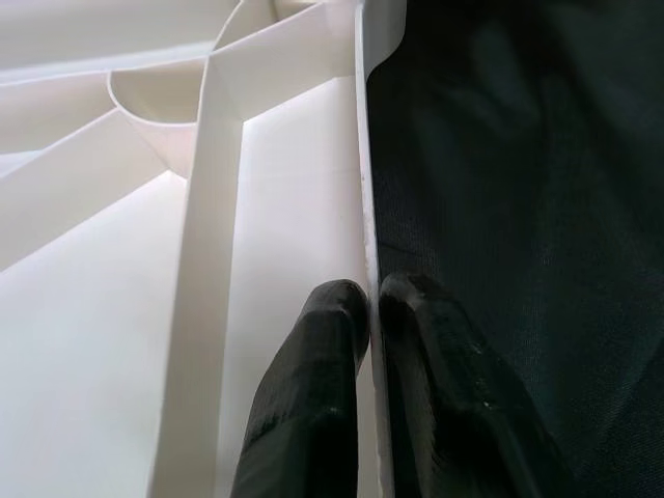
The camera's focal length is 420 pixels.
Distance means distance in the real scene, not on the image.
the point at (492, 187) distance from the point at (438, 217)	0.029 m
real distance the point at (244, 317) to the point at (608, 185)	0.163 m
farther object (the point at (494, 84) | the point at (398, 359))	The point at (494, 84)
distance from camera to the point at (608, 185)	0.180 m
